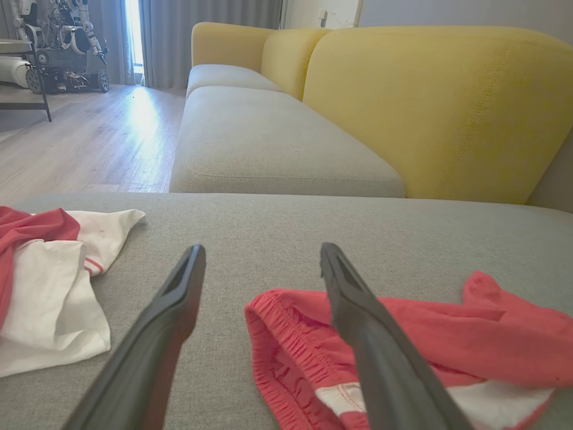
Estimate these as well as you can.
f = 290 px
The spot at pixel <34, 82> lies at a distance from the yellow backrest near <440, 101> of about 3.2 meters.
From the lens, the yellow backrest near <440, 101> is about 0.7 meters away.
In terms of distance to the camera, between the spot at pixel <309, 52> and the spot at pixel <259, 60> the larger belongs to the spot at pixel <259, 60>.
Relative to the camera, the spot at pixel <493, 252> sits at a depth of 0.4 meters.
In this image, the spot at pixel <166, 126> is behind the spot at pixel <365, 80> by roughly 1.0 meters.
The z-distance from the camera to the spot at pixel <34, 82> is 2.4 meters.
